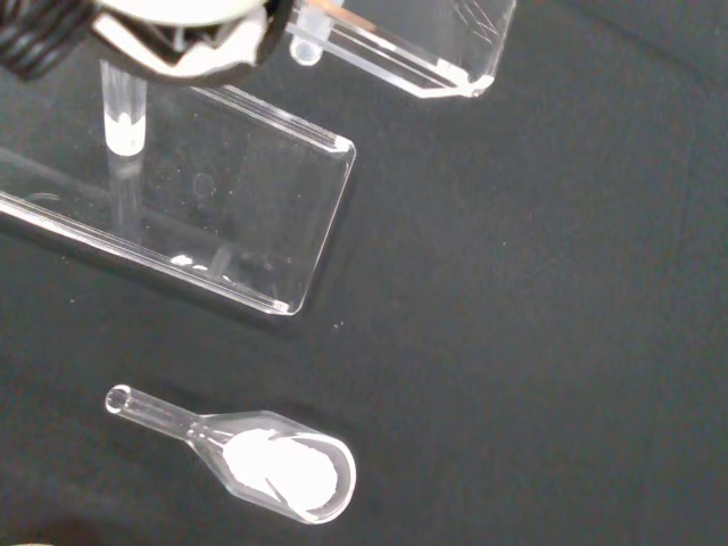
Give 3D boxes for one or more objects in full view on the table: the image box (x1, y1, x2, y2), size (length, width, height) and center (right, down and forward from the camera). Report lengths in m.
clear glass scoop: [106, 384, 356, 524]; [0.107, 0.034, 0.020]; [-0.053, 0.072, 0.287] m

